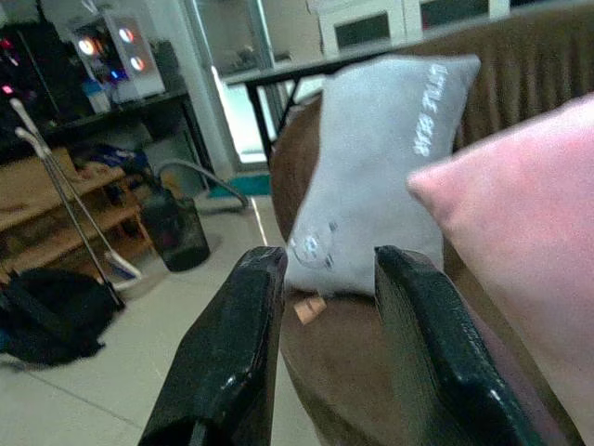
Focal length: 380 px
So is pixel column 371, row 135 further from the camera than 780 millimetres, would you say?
no
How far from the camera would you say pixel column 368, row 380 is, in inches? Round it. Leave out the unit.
18
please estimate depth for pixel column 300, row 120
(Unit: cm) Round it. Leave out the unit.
76
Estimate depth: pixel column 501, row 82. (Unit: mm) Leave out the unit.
691
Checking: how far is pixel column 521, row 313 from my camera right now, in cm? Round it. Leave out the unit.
26
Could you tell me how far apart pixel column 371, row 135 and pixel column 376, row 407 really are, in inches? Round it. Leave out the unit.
15
